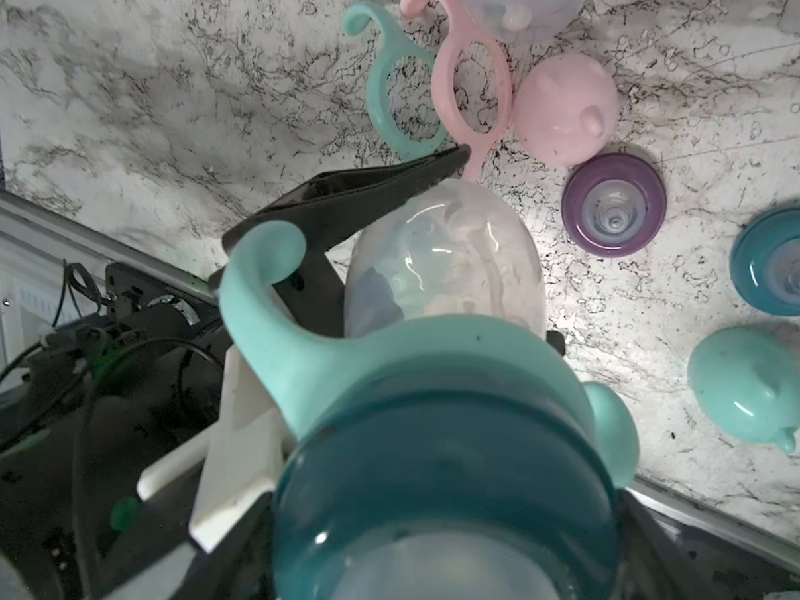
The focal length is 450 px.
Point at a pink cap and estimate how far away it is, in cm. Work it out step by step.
Pixel: (565, 101)
Edges: (525, 80), (608, 139)
Span in pixels = sqrt((608 - 525)^2 + (139 - 80)^2) = 102 px
True span ≈ 6.0 cm
Depth = focal length * true span / span in pixels = 450 * 6.0 / 102 = 26.5 cm
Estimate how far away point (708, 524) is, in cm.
36.2
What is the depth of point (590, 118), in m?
0.256
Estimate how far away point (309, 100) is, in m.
0.362
